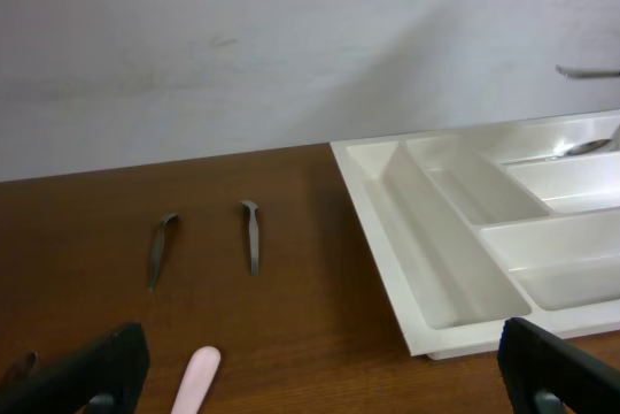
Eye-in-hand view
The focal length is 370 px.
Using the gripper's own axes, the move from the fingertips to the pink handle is 0.09 m to the left, 0.15 m down and 0.12 m forward.
